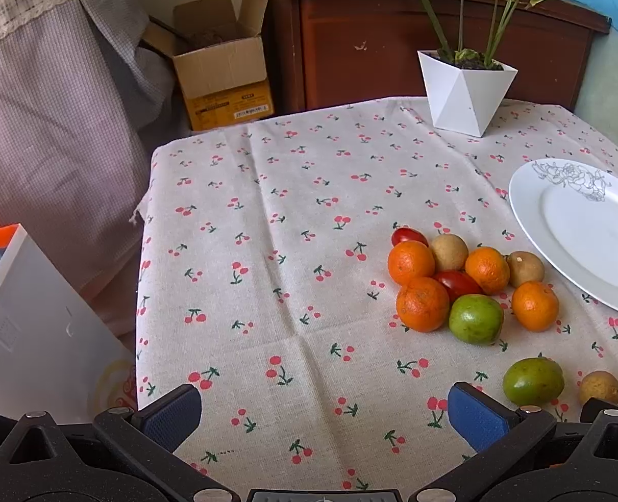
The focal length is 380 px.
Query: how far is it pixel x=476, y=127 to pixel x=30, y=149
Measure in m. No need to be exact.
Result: ~0.53 m.
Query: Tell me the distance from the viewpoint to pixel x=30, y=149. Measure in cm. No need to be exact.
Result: ~37 cm.
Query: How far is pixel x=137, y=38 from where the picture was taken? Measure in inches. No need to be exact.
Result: ~16 in.
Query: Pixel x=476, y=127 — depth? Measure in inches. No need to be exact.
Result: ~15 in.
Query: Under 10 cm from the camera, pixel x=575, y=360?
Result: No.
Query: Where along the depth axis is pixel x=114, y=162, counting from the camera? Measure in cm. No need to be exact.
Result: ~44 cm.
